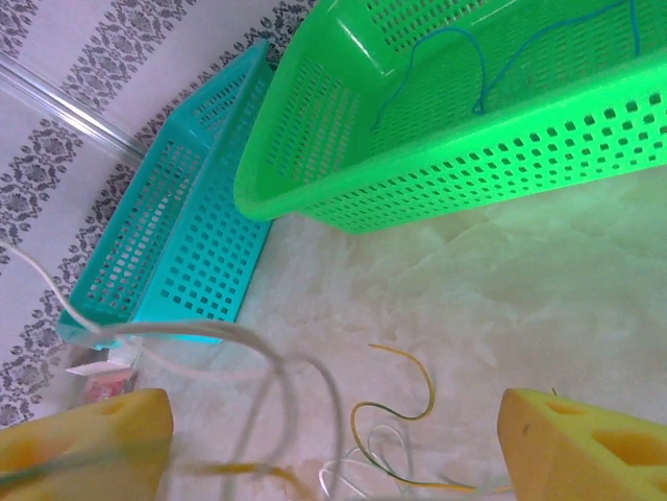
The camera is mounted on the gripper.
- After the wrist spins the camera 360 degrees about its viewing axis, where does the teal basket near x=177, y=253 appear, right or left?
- Left.
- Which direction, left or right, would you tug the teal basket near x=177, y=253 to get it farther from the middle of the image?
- Left.
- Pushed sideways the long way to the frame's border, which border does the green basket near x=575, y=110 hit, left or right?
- Left.
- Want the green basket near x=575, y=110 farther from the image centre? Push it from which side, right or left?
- Left.
